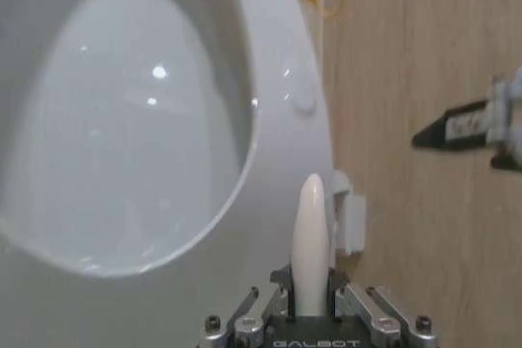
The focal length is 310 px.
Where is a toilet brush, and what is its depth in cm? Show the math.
Pixel: (309, 240)
Opposite edges: (293, 244), (330, 246)
Size in pixels = sqrt((330 - 293)^2 + (246 - 244)^2) = 37 px
Real size ≈ 2.1 cm
Distance from the camera = focal length * real size / size in pixels = 310 * 2.1 / 37 = 17.6 cm
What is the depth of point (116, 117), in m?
0.293
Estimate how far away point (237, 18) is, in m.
0.303
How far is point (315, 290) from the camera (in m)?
0.166
